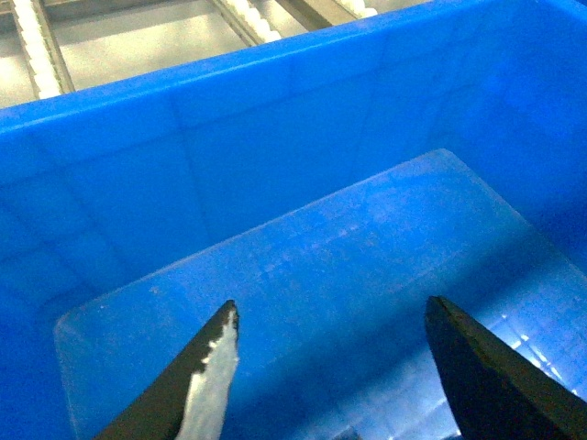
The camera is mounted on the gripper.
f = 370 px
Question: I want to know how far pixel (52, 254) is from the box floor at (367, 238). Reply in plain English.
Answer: distance from pixel (52, 254) to the box floor at (367, 238) is roughly 234 mm

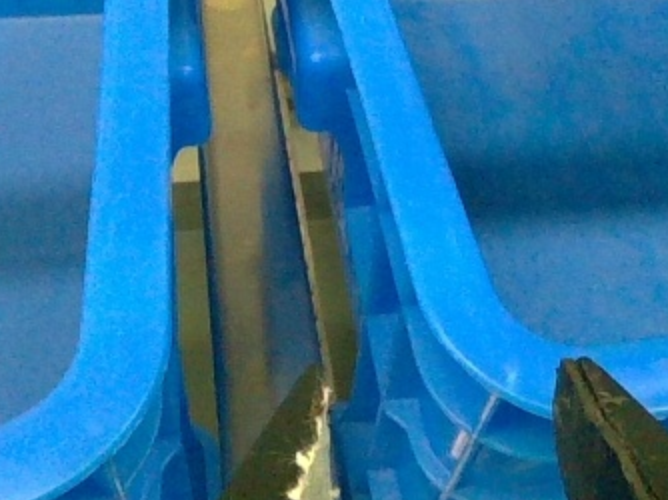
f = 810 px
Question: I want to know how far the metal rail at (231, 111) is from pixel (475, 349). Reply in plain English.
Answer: distance from the metal rail at (231, 111) to pixel (475, 349) is roughly 265 mm

